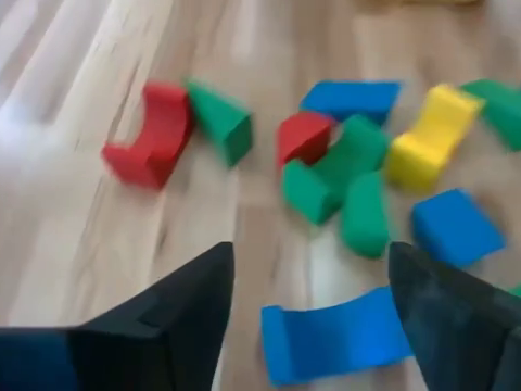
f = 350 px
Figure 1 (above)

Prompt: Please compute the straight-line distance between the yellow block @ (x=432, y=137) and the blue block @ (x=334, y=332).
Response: ~131 mm

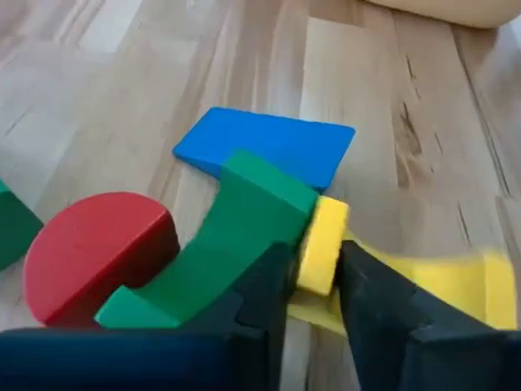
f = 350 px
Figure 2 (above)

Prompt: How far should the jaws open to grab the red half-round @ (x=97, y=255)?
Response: ~25 mm

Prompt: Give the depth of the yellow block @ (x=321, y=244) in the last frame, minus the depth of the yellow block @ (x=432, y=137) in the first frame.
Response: -121 mm

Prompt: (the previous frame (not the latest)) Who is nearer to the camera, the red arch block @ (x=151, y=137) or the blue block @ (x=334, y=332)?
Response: the blue block

